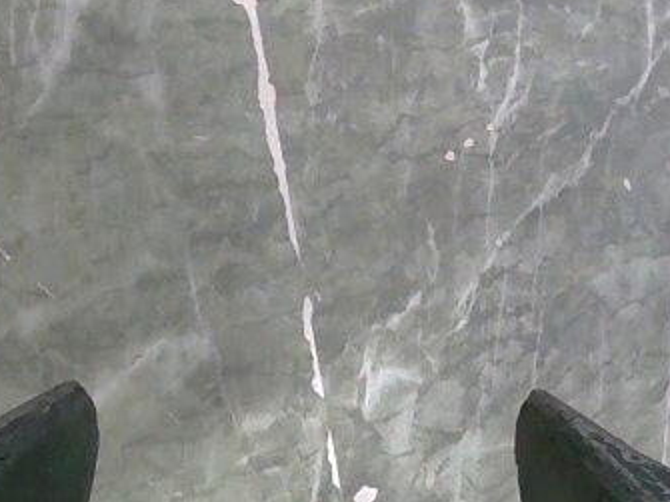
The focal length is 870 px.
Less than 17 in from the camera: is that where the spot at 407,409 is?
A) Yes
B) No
A)

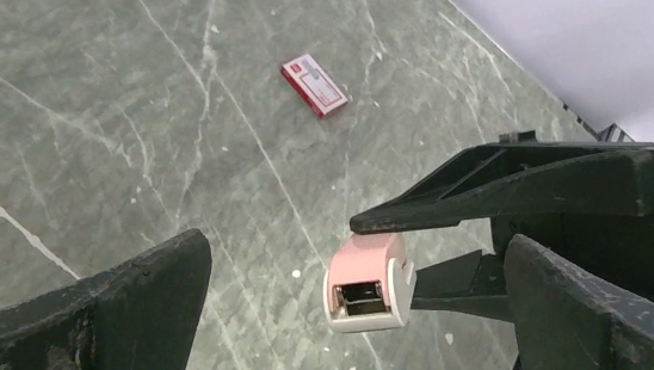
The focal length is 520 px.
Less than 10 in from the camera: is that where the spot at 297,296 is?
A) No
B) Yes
A)

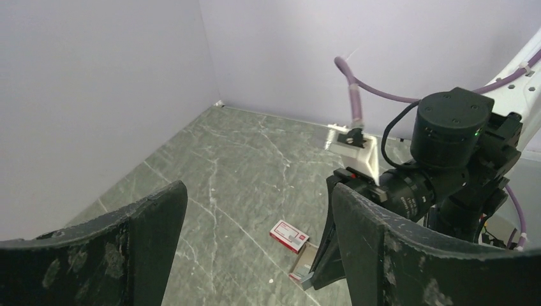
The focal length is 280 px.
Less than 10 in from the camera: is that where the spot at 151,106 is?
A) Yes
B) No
B)

